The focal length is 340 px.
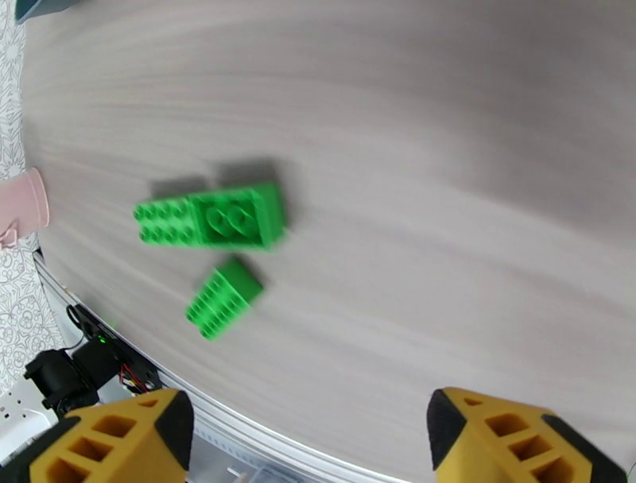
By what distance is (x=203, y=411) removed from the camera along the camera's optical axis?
0.34 metres

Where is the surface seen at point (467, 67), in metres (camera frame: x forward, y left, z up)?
(0.116, -0.065, 0.076)

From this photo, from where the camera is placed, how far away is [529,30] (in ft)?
0.31

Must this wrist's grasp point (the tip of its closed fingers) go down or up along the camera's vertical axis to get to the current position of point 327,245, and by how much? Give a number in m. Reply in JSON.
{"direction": "up", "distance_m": 0.049}

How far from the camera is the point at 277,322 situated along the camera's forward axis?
0.733 ft

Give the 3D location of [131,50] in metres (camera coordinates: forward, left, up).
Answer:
(0.185, 0.136, 0.145)

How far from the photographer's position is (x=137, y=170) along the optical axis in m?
0.23

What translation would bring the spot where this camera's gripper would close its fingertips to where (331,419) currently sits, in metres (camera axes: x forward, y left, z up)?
(0.157, -0.011, -0.092)

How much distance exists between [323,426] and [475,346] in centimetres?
15.5

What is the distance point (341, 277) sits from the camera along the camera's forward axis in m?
0.19

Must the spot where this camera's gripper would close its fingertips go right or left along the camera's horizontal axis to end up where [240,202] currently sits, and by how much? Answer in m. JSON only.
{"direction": "left", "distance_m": 0.041}

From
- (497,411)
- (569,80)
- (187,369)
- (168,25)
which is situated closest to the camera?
(497,411)

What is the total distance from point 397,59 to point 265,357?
0.22m

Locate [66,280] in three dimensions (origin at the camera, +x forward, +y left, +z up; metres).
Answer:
(0.408, 0.388, -0.054)

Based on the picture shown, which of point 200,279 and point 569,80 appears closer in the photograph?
point 569,80

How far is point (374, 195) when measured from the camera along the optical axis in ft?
0.52

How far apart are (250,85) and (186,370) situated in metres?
0.28

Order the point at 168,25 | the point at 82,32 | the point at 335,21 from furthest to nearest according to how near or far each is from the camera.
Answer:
the point at 82,32, the point at 168,25, the point at 335,21

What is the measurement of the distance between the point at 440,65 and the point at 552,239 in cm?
9.5

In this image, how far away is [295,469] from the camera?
315mm

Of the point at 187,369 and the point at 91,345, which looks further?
the point at 91,345

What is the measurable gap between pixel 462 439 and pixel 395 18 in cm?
15.8

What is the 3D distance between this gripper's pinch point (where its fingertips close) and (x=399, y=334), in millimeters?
107

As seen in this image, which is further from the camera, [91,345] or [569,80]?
[91,345]

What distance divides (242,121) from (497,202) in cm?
13.7

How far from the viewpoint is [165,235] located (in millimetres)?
205

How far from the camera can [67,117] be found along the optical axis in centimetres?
25.1
